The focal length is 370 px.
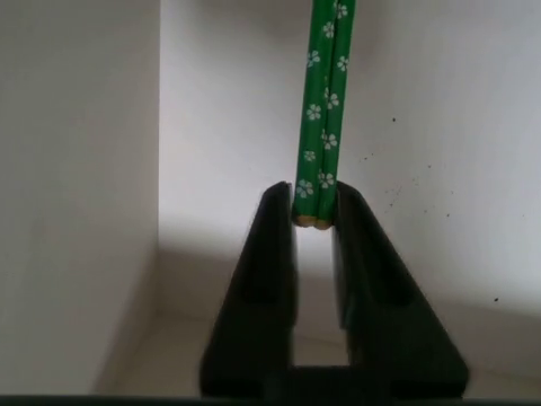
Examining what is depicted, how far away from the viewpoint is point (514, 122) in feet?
0.58

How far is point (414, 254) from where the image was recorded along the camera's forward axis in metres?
0.22

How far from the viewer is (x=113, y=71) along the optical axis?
0.16 meters

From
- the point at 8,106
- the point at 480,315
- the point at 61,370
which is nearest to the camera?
the point at 8,106

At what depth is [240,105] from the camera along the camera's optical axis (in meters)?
0.20

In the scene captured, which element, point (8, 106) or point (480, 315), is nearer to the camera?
point (8, 106)

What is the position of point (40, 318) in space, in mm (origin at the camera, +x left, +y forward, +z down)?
(89, 145, 45)

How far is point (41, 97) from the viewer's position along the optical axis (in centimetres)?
12.4

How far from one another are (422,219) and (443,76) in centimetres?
7.7

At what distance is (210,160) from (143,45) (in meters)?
0.07

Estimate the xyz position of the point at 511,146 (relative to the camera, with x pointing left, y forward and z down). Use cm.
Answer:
(-12.3, 18.3, -2.9)

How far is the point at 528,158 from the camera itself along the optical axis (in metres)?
0.18

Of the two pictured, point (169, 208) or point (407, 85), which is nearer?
point (407, 85)

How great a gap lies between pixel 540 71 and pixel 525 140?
0.110 feet

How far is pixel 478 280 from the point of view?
0.22m

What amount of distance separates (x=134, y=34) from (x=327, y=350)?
0.21 meters

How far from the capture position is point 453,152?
0.19 m

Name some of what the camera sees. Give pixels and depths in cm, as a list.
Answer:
- white open drawer (489, 147): 18.5 cm
